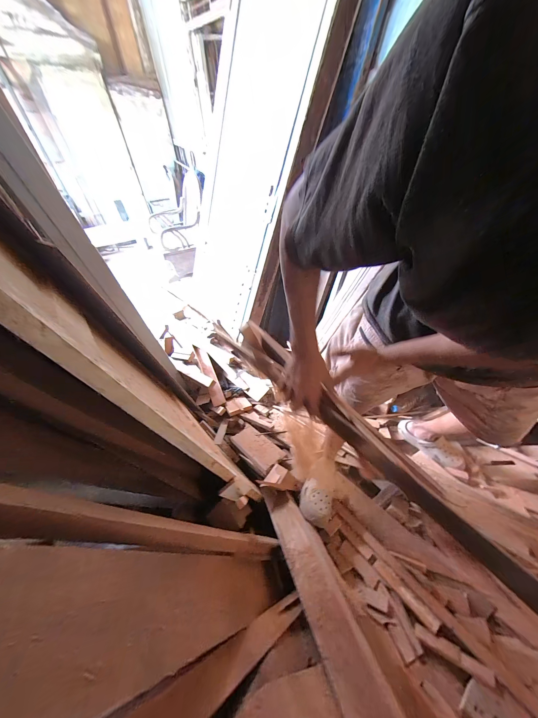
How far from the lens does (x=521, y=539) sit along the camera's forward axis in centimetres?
70.7

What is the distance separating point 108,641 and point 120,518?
12.5 cm

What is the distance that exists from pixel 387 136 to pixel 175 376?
1.55 m

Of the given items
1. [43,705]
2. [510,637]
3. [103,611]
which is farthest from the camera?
[510,637]

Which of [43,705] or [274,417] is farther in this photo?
[274,417]

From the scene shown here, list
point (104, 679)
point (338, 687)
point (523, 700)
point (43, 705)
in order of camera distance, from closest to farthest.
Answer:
point (43, 705)
point (104, 679)
point (338, 687)
point (523, 700)

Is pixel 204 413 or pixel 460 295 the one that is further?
pixel 204 413

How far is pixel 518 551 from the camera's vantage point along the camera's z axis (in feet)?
2.29

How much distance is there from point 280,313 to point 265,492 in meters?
1.18

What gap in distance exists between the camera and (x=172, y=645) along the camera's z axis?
31.4cm

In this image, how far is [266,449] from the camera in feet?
3.69

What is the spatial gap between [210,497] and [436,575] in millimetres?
825

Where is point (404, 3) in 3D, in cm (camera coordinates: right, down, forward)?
(46.9, -122.6, 80.3)

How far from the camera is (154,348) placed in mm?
1410

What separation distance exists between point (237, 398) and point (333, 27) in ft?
5.73

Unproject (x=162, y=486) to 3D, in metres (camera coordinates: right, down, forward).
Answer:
(-0.310, 0.372, 0.680)

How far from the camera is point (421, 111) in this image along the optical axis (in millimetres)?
149

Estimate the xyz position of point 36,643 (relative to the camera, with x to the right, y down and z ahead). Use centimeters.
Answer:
(-19.5, 23.9, 19.5)

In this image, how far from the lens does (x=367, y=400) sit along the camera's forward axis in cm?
67.3

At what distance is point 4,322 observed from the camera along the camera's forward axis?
1.016 feet

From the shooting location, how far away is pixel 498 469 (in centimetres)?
100.6

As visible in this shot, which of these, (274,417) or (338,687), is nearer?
(338,687)

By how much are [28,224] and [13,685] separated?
1.13 m
